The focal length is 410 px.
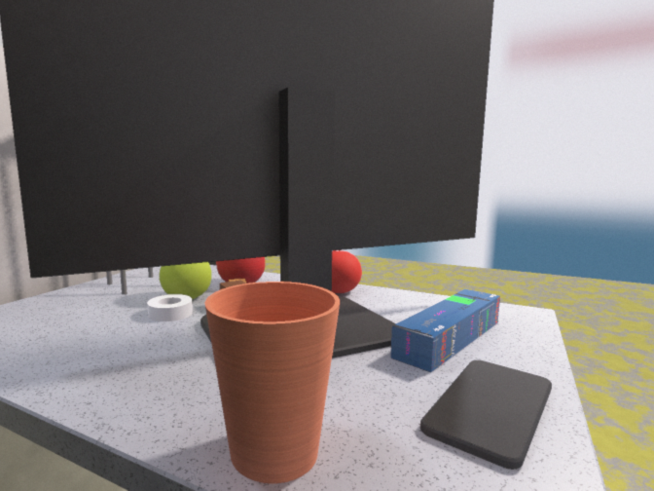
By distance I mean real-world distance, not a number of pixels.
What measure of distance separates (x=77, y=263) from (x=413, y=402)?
335 mm

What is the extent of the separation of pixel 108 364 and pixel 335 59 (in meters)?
0.412

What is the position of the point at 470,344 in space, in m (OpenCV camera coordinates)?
(0.162, 0.113, 0.492)

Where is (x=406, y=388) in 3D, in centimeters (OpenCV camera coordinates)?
(7.1, 13.1, 38.9)

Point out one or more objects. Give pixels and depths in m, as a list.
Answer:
- monitor (237, 148): 0.436 m
- phone (490, 412): 0.342 m
- cup (272, 373): 0.239 m

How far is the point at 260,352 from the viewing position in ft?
0.769

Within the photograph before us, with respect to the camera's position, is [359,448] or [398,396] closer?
[359,448]

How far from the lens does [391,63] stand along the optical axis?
1.674ft

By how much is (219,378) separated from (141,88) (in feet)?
0.939

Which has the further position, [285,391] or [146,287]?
[146,287]

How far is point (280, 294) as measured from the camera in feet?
1.028

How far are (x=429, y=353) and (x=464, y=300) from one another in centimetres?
13.7

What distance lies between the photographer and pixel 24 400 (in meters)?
0.335

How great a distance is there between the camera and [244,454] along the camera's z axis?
0.260 m

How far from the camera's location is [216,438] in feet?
0.991

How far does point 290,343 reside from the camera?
0.236 m

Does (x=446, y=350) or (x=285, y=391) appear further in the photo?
(x=446, y=350)

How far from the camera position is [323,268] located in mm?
481
